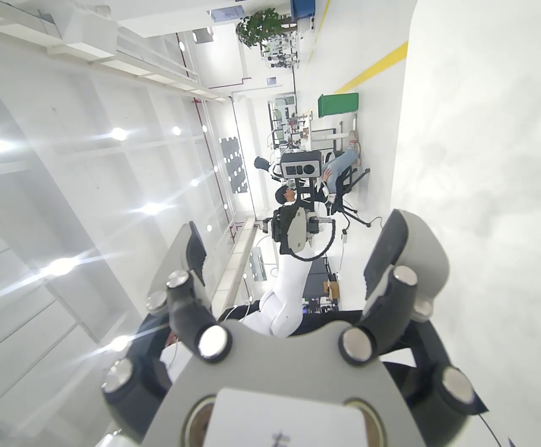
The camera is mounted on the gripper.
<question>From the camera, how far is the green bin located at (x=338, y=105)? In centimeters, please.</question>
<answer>232 centimeters</answer>
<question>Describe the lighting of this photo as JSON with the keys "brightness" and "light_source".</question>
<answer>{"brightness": "bright", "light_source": "ceiling lights"}</answer>
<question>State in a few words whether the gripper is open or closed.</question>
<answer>The gripper is open.</answer>
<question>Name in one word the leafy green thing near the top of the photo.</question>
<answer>Plant</answer>
